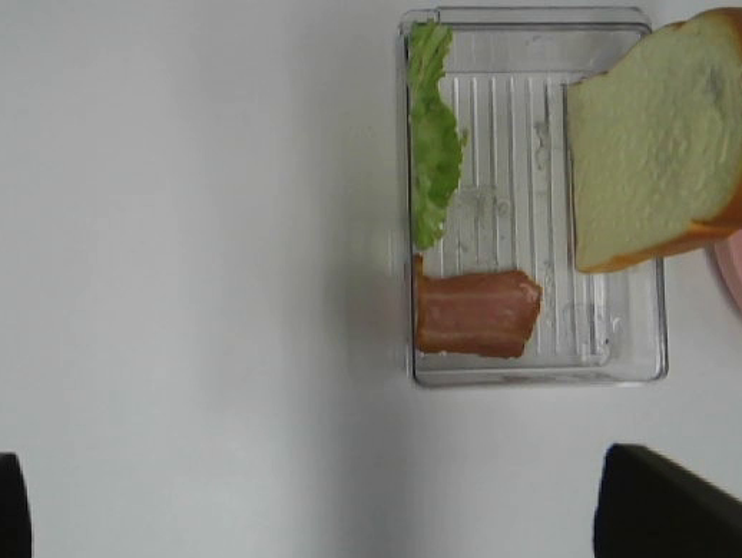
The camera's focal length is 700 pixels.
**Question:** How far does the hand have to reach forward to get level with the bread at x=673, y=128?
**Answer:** 23.1 cm

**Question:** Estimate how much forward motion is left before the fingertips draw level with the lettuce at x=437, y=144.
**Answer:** 31.0 cm

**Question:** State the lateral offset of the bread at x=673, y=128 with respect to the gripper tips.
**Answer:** right: 16.8 cm

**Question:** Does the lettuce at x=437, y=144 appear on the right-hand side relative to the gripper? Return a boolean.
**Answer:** true

